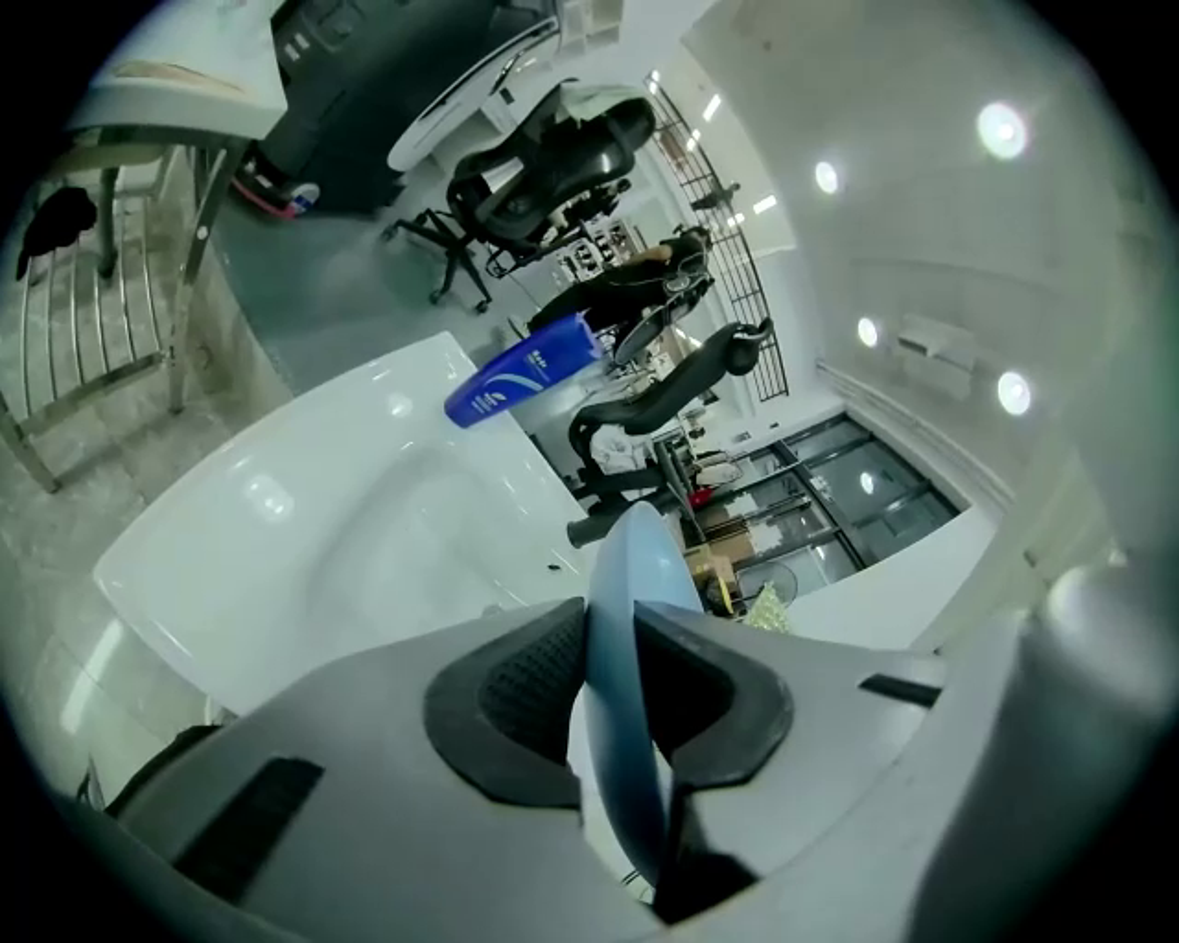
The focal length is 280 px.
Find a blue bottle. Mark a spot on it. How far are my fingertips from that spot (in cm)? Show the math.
Where the fingertips would meet: at (616, 595), depth: about 11.0 cm
Blue bottle: at (566, 345), depth: about 24.2 cm
Forward = object depth - fingertip depth = 24.2 - 11.0 = 13.2 cm
Right of the fingertips: about -3.6 cm
Down from the fingertips: about -16.6 cm
Straight-line distance = sqrt(forward^2 + right^2 + down^2) = sqrt(13.2^2 + (-3.6)^2 + (-16.6)^2) = 21.5 cm
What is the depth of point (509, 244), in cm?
97.2
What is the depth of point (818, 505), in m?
3.87
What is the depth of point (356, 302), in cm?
68.5
